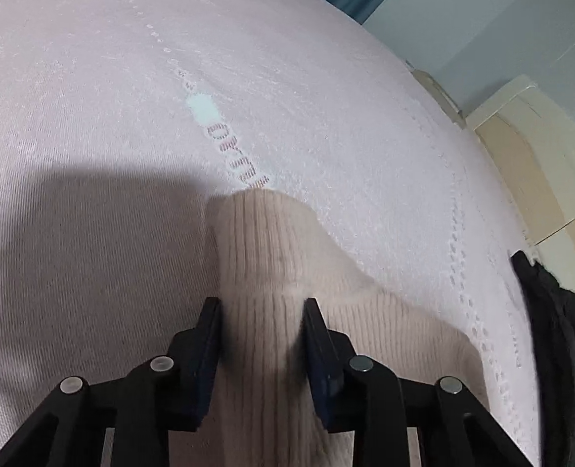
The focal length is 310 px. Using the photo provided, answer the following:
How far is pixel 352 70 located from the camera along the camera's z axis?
1.564ft

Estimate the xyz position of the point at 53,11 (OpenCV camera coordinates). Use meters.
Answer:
(-0.195, -0.192, 0.146)

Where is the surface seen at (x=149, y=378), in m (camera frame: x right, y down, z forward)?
(-0.034, 0.037, 0.064)

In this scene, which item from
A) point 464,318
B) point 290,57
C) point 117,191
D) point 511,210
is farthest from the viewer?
point 511,210

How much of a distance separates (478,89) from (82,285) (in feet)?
7.373

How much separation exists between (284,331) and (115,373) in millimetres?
66

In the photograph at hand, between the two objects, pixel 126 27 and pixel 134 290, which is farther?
pixel 126 27

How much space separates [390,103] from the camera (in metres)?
0.511

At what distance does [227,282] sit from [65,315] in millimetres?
66

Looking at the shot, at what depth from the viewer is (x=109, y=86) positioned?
0.150 meters

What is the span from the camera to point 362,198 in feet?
0.834

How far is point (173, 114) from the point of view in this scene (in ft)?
0.561

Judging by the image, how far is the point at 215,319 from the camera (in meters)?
0.098

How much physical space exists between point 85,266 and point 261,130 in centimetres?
15.8

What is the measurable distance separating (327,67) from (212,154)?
12.39 inches

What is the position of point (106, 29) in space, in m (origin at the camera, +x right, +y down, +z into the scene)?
(-0.143, -0.166, 0.172)

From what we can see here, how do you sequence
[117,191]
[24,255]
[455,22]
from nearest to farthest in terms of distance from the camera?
[24,255] → [117,191] → [455,22]

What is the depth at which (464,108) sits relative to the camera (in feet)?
5.409

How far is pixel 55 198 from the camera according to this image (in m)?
0.104

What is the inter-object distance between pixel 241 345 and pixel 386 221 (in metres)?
0.202

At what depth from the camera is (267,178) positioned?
0.193 metres

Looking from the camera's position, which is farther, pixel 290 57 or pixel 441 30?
pixel 441 30
